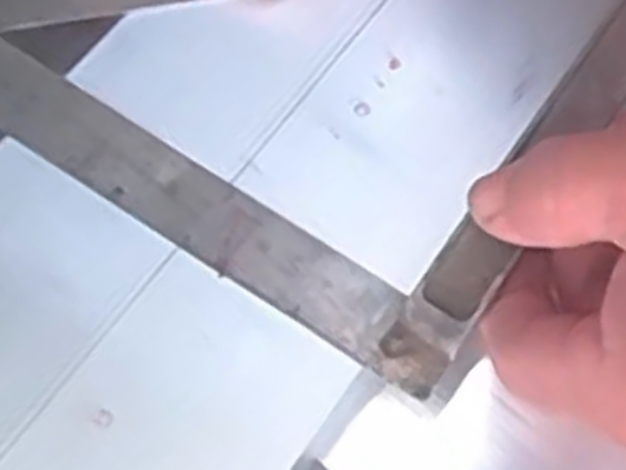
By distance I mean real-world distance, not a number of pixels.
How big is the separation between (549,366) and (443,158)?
0.07 metres

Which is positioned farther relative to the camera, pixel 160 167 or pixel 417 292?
pixel 160 167

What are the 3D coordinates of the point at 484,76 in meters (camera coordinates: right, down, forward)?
(0.049, -0.046, 0.300)

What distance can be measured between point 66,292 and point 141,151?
0.04 meters

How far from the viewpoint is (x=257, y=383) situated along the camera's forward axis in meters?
0.28

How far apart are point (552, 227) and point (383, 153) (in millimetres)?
65

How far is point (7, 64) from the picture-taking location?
0.32 metres

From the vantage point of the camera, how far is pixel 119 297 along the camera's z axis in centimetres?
29.1

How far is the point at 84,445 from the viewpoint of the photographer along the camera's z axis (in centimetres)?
28.0

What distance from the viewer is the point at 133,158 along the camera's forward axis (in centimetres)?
30.4

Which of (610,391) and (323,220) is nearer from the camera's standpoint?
(610,391)

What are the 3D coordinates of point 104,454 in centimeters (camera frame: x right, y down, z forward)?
(-4.8, 5.2, 27.8)

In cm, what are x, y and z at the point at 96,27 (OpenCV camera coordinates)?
(-6.2, -6.1, 32.1)

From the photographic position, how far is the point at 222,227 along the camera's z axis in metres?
0.29

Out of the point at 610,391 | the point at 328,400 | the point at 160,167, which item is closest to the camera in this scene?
the point at 610,391

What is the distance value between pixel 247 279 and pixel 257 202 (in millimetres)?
22

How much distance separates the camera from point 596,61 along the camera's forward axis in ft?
0.96

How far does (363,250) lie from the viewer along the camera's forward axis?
28.5 centimetres

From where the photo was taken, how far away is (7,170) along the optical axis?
308 mm

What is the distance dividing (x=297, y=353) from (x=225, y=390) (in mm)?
19

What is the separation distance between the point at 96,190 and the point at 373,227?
7.5 centimetres

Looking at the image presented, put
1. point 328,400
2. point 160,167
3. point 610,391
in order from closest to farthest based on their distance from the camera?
point 610,391 < point 328,400 < point 160,167

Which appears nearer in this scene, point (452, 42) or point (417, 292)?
point (417, 292)
